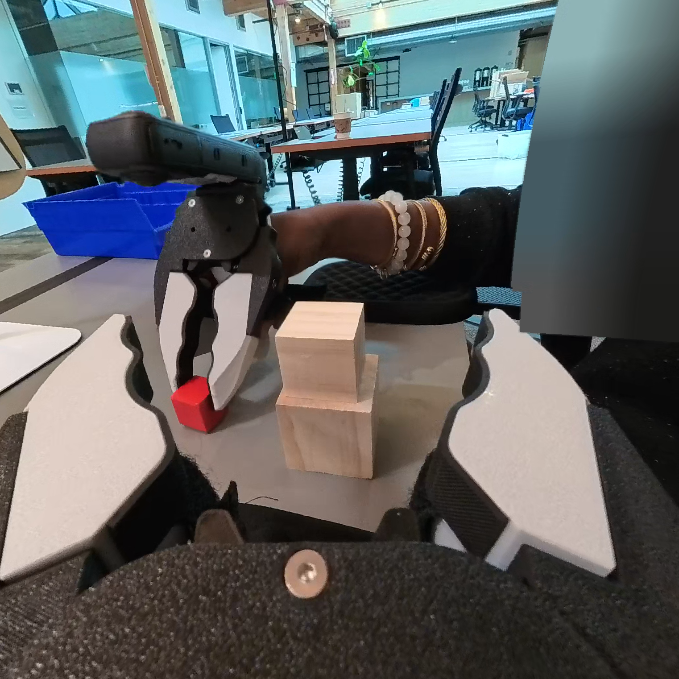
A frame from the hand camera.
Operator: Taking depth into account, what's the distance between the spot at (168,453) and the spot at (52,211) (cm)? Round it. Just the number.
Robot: 73
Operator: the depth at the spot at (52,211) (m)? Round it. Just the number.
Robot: 0.57
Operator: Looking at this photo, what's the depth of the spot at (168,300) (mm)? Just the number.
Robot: 246
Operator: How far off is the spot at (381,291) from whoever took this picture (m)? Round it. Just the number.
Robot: 0.36
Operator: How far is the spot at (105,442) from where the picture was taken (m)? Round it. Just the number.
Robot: 0.07
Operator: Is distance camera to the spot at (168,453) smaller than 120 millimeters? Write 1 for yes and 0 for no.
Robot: 1
